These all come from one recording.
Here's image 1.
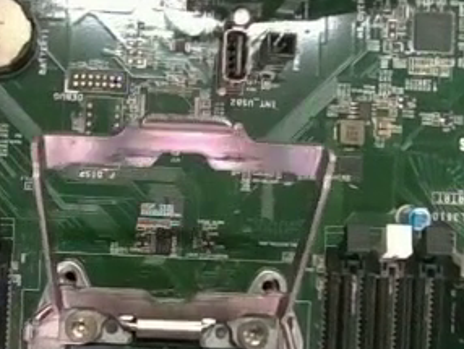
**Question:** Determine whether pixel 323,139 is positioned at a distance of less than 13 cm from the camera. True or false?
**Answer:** false

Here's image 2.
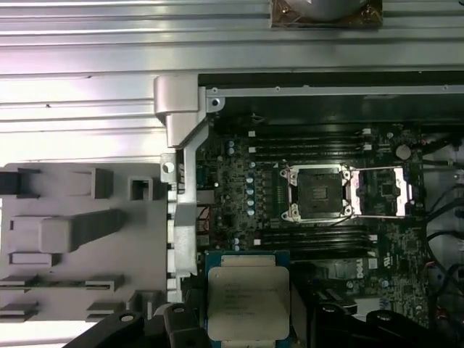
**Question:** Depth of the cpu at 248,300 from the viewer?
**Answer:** Depth: 14.8 cm.

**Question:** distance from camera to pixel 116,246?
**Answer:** It's 37.9 cm away.

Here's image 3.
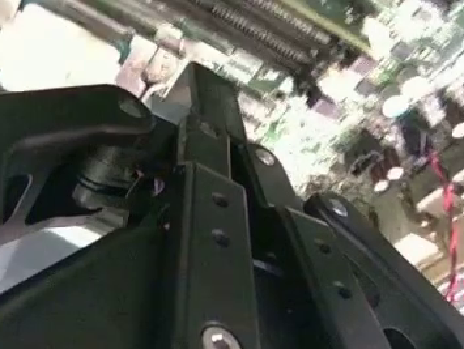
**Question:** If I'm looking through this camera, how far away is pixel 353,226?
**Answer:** It's 12.3 cm away.

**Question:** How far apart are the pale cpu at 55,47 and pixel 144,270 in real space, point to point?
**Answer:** About 13.0 cm, straight-line.

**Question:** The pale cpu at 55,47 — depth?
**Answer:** Somewhere near 18.4 cm.

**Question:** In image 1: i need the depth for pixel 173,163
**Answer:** Close to 18.1 cm.

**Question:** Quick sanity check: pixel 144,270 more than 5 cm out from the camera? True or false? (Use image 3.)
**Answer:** true

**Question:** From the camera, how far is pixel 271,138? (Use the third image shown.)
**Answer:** Roughly 21.4 cm from the viewpoint.

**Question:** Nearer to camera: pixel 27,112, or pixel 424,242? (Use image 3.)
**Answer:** It looks like pixel 27,112 is nearer.

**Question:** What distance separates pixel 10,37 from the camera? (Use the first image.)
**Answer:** It's roughly 17.1 cm from the lens.

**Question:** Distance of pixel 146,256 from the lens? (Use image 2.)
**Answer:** Depth: 38.0 cm.

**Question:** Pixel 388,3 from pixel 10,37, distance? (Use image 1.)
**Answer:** Roughly 10.7 cm in a straight line.

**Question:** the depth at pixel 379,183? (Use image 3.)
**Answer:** The camera is 21.4 cm from pixel 379,183.

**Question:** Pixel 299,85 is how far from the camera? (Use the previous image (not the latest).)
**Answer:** That's 22.9 cm.

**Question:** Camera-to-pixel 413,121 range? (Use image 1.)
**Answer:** Looks like 19.1 cm.

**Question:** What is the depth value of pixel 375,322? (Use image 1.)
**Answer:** Estimated at 18.2 cm.

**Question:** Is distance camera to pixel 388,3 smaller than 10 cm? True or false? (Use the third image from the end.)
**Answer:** false

